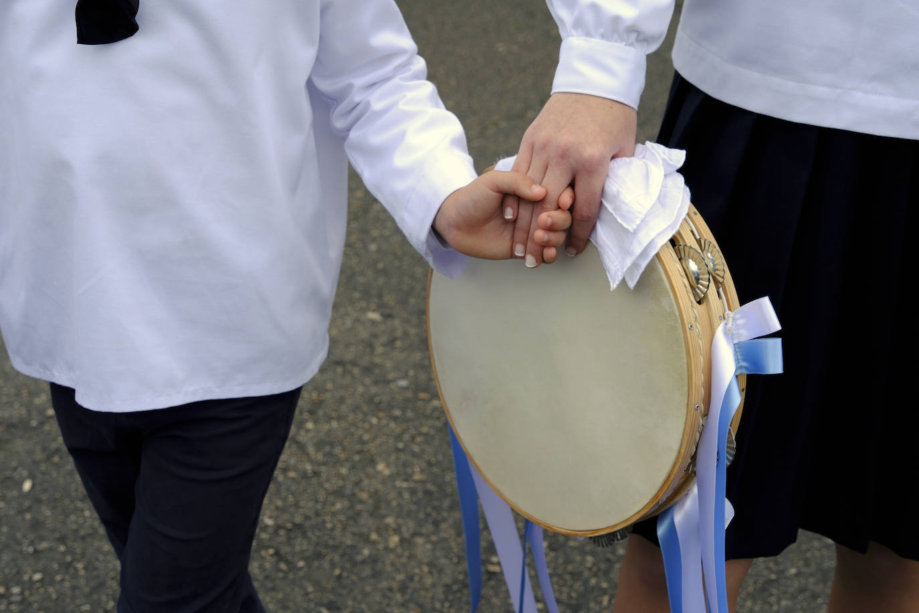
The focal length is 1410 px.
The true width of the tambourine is 9.4 inches.
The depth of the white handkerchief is 38.3 inches.
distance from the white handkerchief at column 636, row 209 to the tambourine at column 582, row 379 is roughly 6.6 inches
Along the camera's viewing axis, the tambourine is 42.6 inches out.
